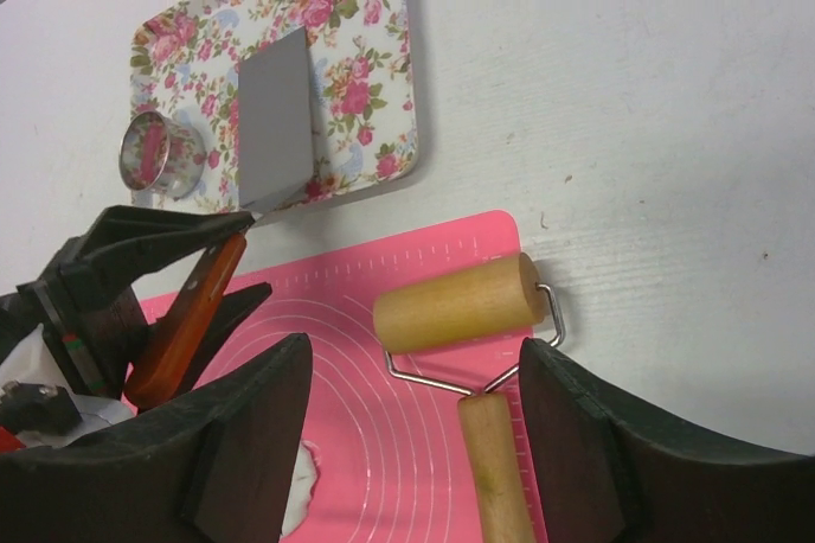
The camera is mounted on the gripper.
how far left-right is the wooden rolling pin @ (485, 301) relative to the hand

right 36 mm

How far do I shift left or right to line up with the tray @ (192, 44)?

left 205 mm

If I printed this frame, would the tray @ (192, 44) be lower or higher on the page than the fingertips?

higher

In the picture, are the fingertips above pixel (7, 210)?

no

